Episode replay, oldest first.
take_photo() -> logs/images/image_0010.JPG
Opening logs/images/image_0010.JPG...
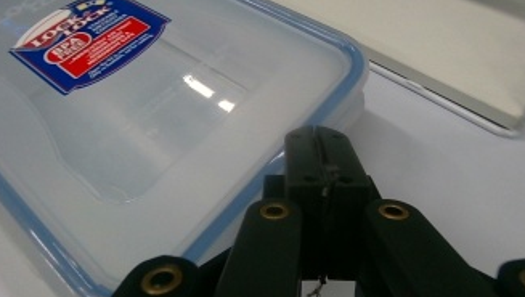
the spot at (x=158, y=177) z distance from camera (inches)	7.1
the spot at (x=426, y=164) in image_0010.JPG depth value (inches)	6.8
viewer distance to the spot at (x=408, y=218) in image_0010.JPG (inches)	2.7
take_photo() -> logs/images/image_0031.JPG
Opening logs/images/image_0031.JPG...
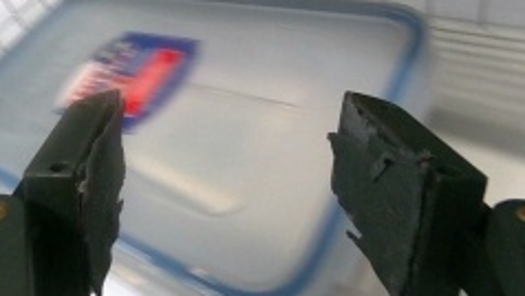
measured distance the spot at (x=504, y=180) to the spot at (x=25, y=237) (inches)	7.4
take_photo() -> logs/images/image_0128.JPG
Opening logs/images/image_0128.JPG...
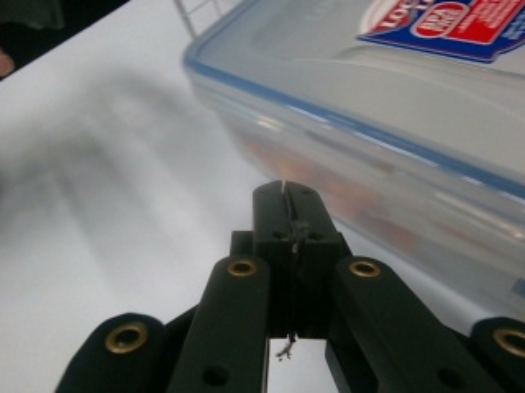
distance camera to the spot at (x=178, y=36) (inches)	13.7
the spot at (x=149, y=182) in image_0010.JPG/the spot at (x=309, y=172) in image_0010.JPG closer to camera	spot at (x=309, y=172) in image_0010.JPG
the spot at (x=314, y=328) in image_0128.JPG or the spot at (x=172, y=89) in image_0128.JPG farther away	spot at (x=172, y=89) in image_0128.JPG
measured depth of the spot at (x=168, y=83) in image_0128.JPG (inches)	11.8
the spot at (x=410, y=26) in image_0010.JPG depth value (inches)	8.4
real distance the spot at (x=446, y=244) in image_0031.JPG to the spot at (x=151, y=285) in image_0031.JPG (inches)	6.8
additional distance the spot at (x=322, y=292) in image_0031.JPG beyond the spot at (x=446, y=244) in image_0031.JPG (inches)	4.7
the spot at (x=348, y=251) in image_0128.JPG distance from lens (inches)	3.3
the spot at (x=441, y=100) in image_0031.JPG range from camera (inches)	9.3
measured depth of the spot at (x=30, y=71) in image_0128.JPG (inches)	15.6
